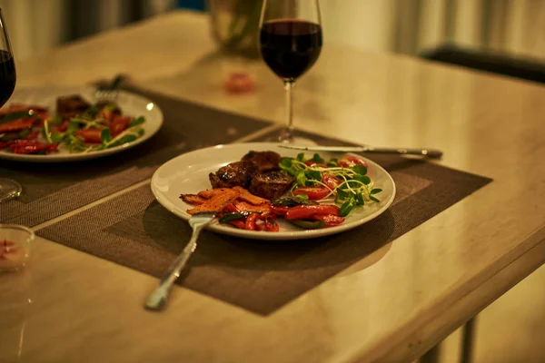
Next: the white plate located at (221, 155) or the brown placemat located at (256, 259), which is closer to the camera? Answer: The closer one is the brown placemat.
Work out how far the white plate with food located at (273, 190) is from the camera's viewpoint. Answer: Its depth is about 1.37 m.
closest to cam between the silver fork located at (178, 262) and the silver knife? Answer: The silver fork, I think.
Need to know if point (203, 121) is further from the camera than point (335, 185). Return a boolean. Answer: True
